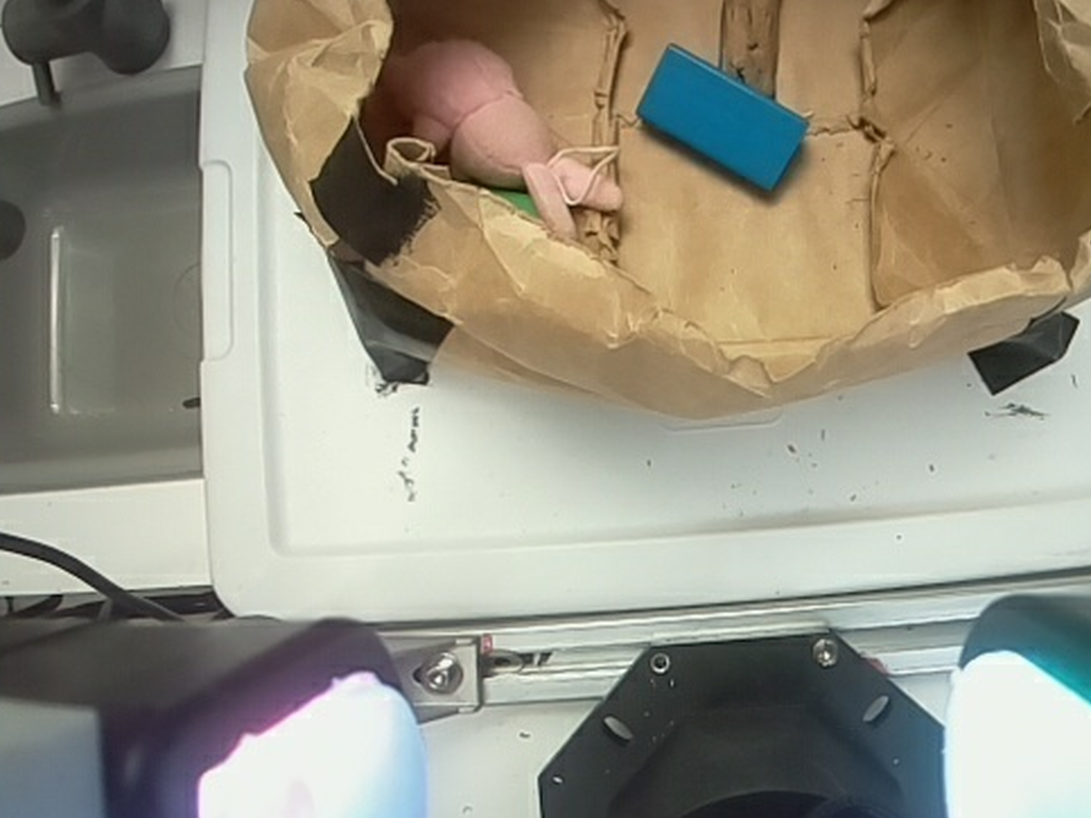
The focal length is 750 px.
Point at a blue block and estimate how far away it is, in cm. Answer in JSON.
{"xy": [739, 127], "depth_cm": 27.8}
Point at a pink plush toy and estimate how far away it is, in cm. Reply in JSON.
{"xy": [452, 86], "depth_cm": 26.3}
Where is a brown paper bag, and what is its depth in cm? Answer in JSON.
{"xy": [958, 195], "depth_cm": 29.0}
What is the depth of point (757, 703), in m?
0.26
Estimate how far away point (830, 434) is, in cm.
28.7
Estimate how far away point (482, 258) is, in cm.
17.5
